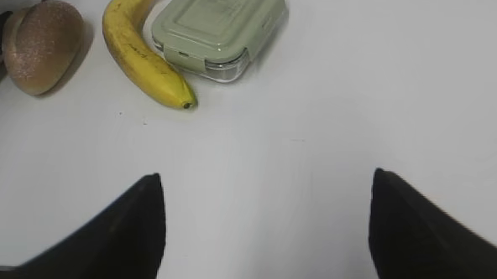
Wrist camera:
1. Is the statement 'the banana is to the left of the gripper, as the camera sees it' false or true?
True
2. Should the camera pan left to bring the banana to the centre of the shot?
Yes
